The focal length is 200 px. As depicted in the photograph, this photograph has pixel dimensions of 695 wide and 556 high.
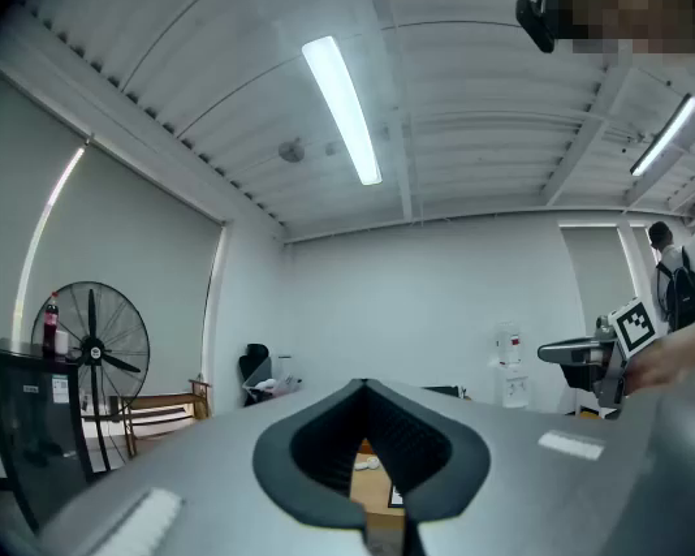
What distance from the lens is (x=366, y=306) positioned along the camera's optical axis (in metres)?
2.452

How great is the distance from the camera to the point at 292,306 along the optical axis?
2.814 meters

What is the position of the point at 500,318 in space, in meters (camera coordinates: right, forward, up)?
(1.736, 1.846, -0.458)

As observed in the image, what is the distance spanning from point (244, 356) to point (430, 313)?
7.256 ft

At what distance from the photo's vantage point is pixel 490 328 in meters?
1.859

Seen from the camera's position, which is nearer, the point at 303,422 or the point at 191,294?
the point at 303,422

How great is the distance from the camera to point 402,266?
8.019ft

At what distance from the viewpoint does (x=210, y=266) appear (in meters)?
2.060

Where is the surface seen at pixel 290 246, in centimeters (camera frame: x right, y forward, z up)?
(-92.0, 313.2, 50.8)

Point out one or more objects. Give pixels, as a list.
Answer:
- table (225,485)

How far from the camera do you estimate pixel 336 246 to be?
2.880 m

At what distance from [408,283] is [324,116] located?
77.02 inches

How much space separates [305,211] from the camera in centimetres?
265.7

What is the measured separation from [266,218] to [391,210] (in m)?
1.732

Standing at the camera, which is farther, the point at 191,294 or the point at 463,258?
the point at 463,258

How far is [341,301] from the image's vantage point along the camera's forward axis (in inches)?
102.01

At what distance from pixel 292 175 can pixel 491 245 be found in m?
2.521

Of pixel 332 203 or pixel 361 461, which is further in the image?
pixel 332 203
